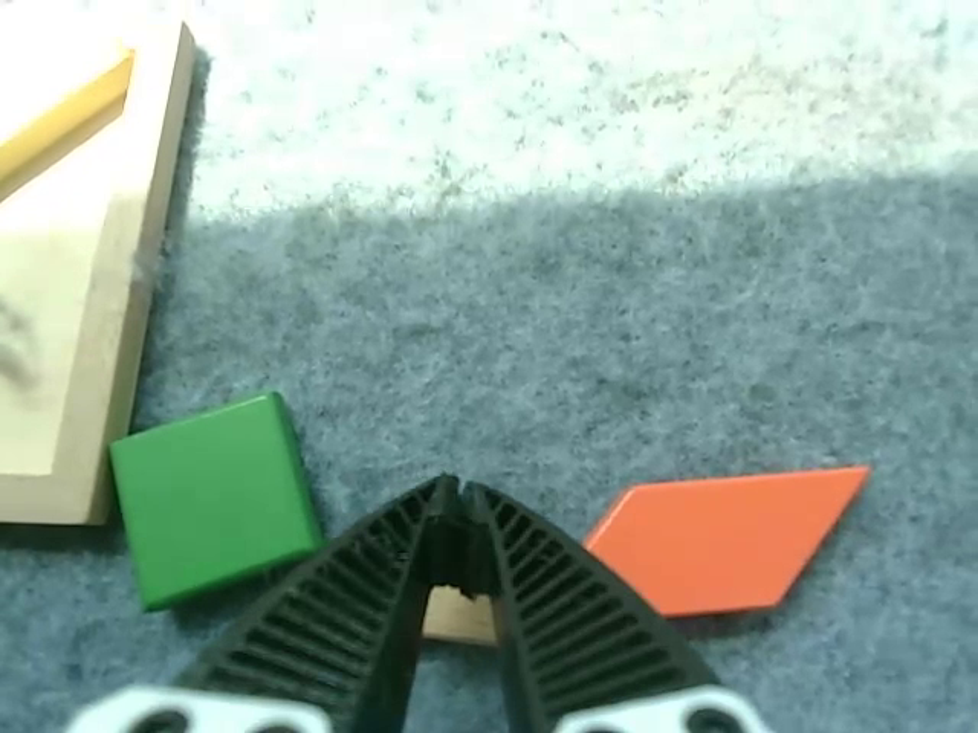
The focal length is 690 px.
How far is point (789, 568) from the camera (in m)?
0.134
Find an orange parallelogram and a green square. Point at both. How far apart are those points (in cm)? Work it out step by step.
Orange parallelogram: pixel (726, 535), depth ≈ 13.4 cm
Green square: pixel (216, 495), depth ≈ 13.7 cm
Offset in the image plane ≈ 10.0 cm
Depth offset = 13.7 - 13.4 = 0.3 cm
Total distance = √(offset in the image plane² + depth offset²) = √(10.0² + 0.3²) = 10.0 cm
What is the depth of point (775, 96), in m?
0.169
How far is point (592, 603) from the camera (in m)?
0.092
